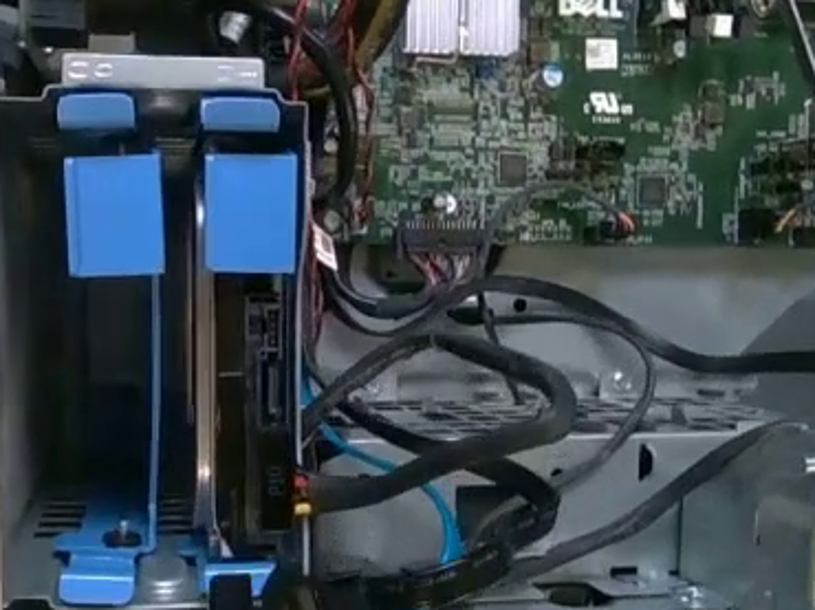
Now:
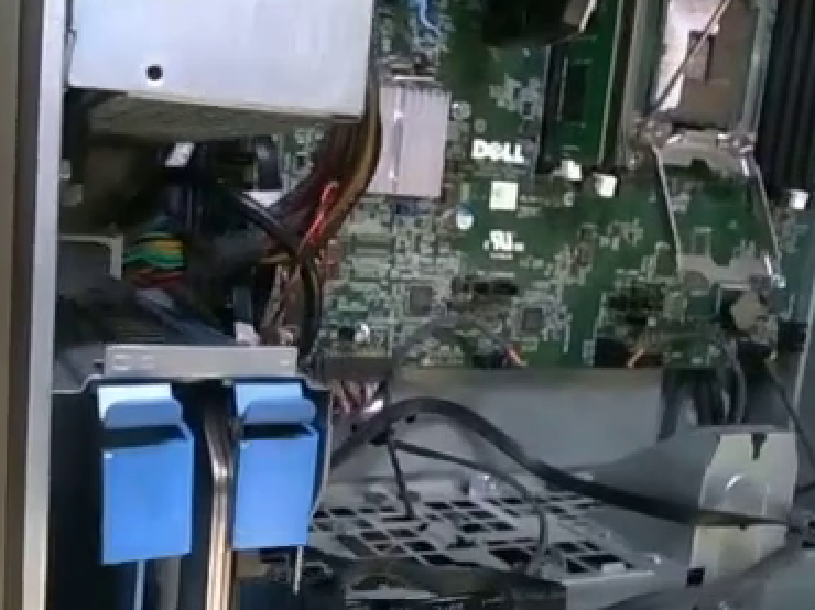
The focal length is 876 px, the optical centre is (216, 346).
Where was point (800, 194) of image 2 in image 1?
out of view
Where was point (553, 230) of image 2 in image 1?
[669, 89]
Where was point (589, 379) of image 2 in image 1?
[740, 264]
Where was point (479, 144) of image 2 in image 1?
[565, 0]
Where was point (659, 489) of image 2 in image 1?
out of view
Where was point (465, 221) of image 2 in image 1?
[555, 78]
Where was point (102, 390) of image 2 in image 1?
[61, 100]
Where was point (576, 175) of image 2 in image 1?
[678, 13]
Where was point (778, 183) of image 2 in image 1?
out of view
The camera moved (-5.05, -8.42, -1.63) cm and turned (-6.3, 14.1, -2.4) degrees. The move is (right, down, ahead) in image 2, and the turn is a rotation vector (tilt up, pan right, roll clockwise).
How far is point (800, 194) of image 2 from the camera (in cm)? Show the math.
Match in image 1: out of view, so can't triangulate
Depth by eye ≈ 40.0 cm
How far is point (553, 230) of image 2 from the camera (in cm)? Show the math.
Match in image 1: (669, 89)
Lens distortion: small
Corrected for the turn = (669, 89) rotated by (6.3, -14.1, 2.4) degrees = (444, 23)
Parallax in y = 23 − 230 = -207 px
Pixels from centre = 23 − 346 = -323 px
Depth = (focal length × move down − pixels from centre × move ahead) ÷ parallax = (876 × (-8.42) − (-323) × (-1.63)) ÷ (-207) = (-7375.92 − 526.49) ÷ (-207) = -7902.41 ÷ (-207) = 38.2 cm
